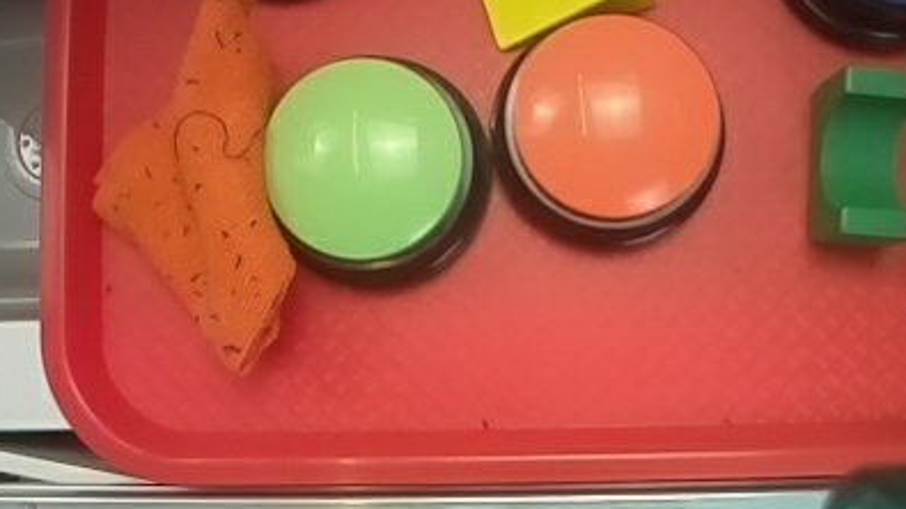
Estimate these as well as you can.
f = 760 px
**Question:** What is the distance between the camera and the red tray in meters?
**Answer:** 0.291

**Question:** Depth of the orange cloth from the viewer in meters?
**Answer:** 0.252

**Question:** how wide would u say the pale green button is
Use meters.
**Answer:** 0.072

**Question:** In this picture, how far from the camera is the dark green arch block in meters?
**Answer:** 0.282

